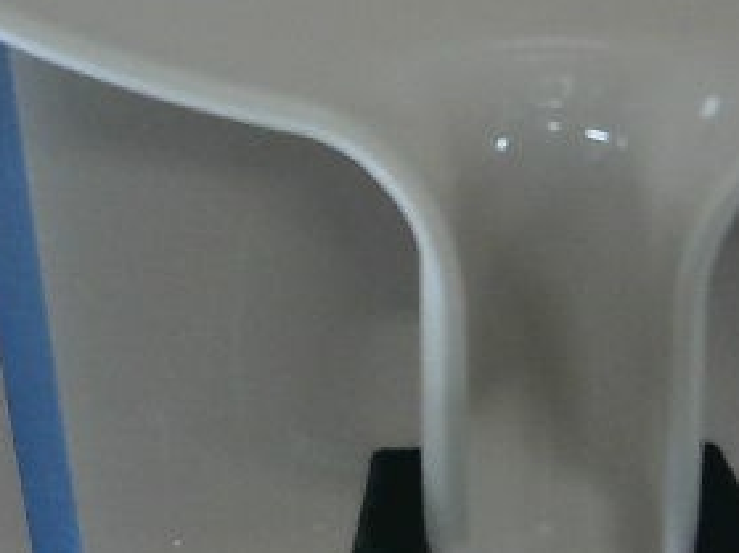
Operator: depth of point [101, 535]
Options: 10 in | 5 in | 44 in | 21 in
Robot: 10 in
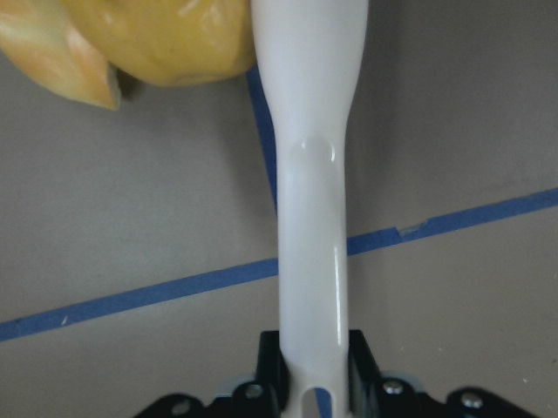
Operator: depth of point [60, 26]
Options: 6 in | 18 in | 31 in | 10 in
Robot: 6 in
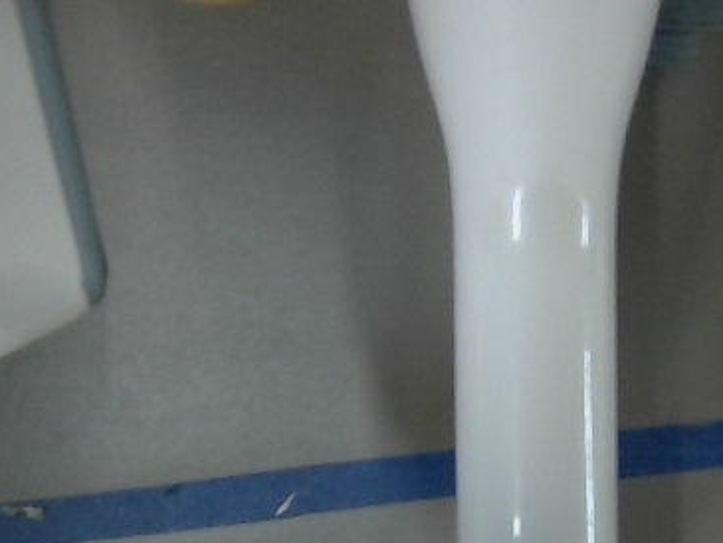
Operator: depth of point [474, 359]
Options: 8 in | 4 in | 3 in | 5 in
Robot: 5 in
